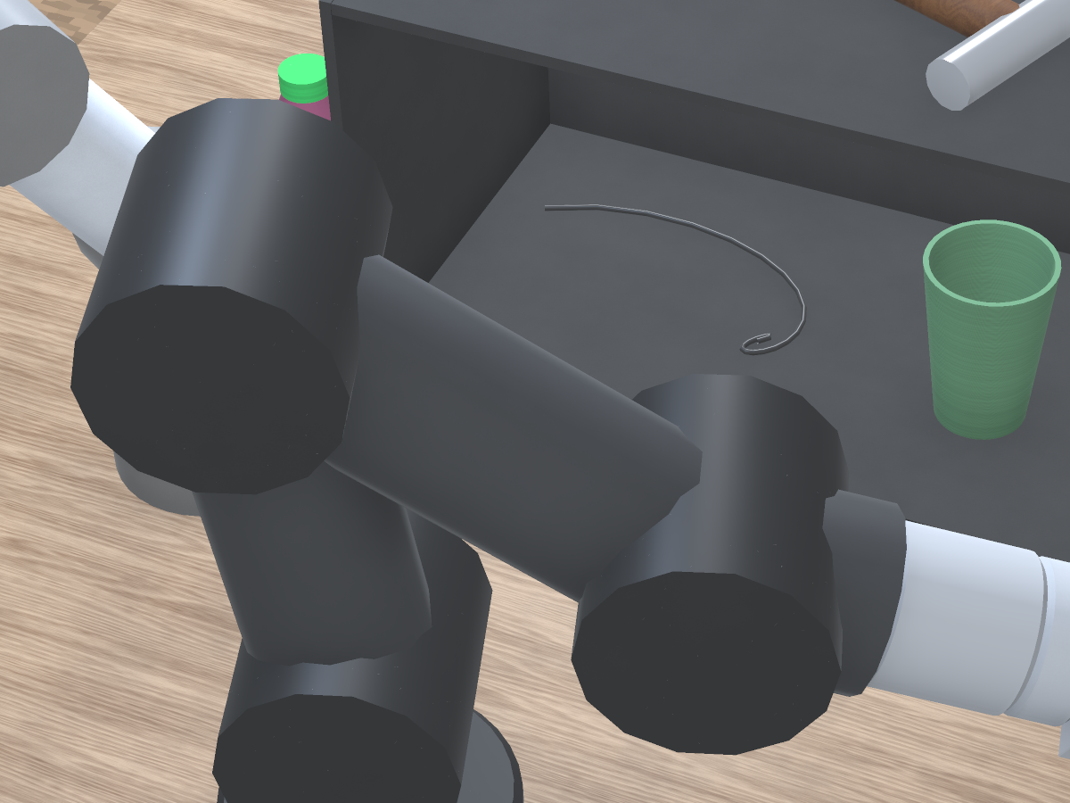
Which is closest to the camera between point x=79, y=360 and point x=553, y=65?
point x=79, y=360

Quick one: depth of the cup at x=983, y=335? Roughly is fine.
about 152cm

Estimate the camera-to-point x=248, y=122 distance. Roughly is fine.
about 118cm

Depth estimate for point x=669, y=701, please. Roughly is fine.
about 121cm

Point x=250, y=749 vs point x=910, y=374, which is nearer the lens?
point x=250, y=749

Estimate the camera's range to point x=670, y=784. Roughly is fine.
about 142cm

